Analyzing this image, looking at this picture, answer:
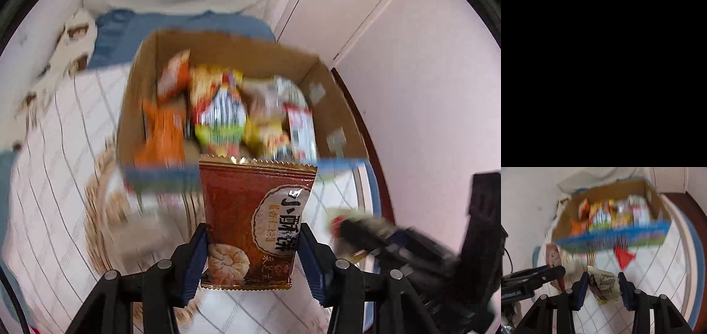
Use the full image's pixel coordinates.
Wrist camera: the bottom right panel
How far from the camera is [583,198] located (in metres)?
0.361

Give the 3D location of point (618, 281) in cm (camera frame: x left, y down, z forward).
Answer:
(-1.7, 3.8, 10.3)

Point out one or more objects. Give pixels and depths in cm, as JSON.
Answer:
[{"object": "pale yellow snack packet", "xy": [605, 286], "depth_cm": 10.1}, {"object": "red triangular packet", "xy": [623, 257], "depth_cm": 25.9}, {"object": "white diamond-pattern cloth", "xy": [661, 268], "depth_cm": 20.7}]

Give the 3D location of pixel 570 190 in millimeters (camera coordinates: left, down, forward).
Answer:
(629, -1128, 1305)

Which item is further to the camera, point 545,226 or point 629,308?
point 545,226

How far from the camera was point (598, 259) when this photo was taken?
0.295 meters

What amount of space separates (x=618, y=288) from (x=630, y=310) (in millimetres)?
38

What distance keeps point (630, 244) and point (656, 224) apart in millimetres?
103

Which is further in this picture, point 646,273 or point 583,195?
point 583,195

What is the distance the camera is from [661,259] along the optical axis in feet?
0.711

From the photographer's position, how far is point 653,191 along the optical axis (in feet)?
0.679

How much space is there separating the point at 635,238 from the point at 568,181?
1677mm

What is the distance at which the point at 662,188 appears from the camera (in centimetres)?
107.7

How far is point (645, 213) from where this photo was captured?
275 mm

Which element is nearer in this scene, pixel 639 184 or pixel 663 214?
pixel 663 214

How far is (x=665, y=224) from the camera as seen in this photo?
15.3 cm

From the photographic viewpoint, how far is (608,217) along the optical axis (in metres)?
0.318

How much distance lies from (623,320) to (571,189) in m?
1.844
